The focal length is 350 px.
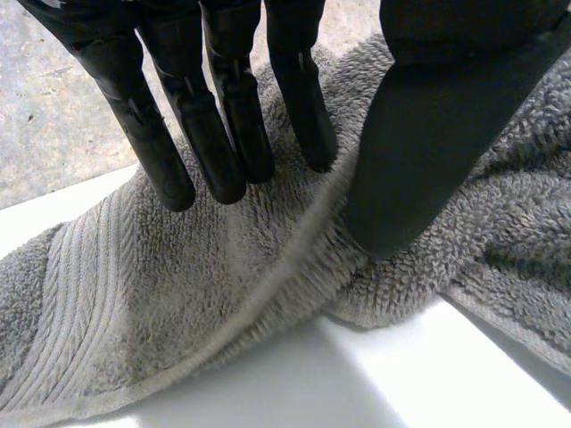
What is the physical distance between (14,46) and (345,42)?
487 mm

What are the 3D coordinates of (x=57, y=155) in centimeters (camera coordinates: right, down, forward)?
(-31.3, -8.4, 47.5)

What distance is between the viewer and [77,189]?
1.534 feet

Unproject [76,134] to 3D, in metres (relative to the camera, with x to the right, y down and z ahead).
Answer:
(-0.289, -0.114, 0.478)

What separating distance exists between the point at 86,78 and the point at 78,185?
0.475ft

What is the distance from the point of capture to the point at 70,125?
18.59 inches

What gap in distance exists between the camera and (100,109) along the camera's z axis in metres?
0.482

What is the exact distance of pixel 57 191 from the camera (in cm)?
48.0

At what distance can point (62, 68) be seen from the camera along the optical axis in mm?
451

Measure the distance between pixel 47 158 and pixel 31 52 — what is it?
0.132 m

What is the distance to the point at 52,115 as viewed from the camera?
46.0cm

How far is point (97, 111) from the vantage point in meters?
0.482

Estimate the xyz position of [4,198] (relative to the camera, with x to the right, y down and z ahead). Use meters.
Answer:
(-0.375, -0.025, 0.461)

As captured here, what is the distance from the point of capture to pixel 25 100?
0.443m

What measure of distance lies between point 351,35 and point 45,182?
1.786ft

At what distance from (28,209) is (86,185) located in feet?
0.243

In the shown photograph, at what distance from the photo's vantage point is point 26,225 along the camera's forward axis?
0.388 m
